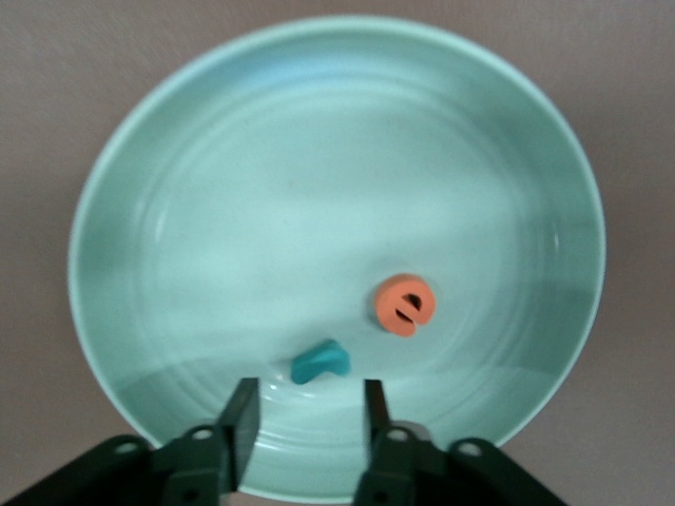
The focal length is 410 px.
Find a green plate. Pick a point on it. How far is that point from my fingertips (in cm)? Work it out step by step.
Where the fingertips would meet: pixel (313, 403), depth: about 16.4 cm
Green plate: pixel (190, 190), depth: about 15.0 cm
Ahead = object depth - fingertip depth = 15.0 - 16.4 = -1.4 cm
Right of the fingertips: about -4.4 cm
Down from the fingertips: about -8.4 cm
Straight-line distance = sqrt(ahead^2 + right^2 + down^2) = sqrt((-1.4)^2 + (-4.4)^2 + (-8.4)^2) = 9.6 cm
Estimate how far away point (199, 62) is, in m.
0.119
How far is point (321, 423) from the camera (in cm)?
19.7
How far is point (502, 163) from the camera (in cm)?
15.7
